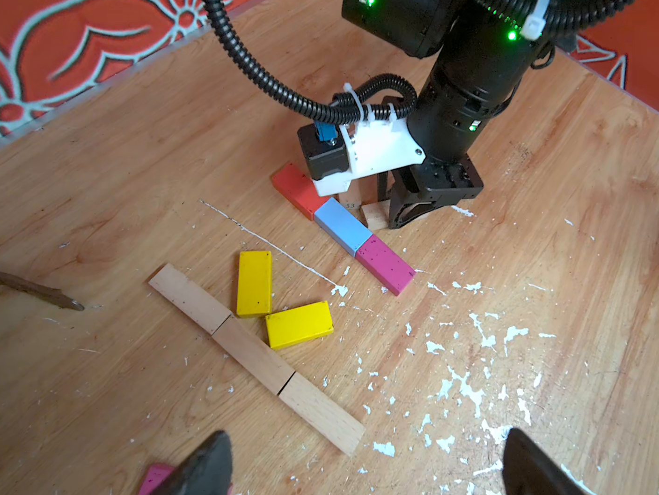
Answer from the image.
Q1. What's the straight-line gap from fingertip to the orange block seen at (x=295, y=185)? Round it. Say it as you would aloud.
A1. Twenty-nine centimetres.

Q2. What is the remaining forward travel for the fingers to reach the magenta block seen at (x=376, y=255)? Round it. Say it as you would aloud.
A2. Twenty-three centimetres.

Q3. What's the left-right separation from the fingertips to the yellow block seen at (x=295, y=326)? Round it. Say it as you would aloud.
A3. Seven centimetres to the left.

Q4. Is the gripper pointing at the magenta block seen at (x=376, y=255) tightly enough, meaning within 4 centimetres? Yes or no?
A4. No.

Q5. How far forward along the tool axis does the yellow block seen at (x=295, y=326) sit relative to the gripper's fingertips? Round it. Say it as you would aloud.
A5. Seventeen centimetres.

